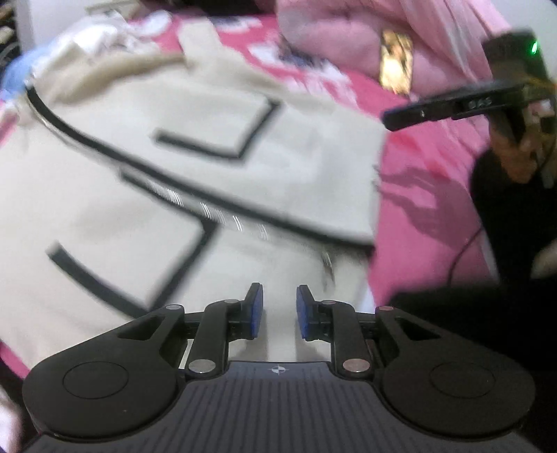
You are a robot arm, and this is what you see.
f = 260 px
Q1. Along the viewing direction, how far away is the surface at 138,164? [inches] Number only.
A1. 8.6

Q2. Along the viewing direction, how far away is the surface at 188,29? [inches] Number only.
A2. 18.2

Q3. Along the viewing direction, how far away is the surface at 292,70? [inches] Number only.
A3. 16.7

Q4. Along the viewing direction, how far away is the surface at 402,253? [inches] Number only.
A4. 9.1

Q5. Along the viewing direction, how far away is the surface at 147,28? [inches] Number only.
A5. 19.2

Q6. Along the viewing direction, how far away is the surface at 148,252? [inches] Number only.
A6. 7.0

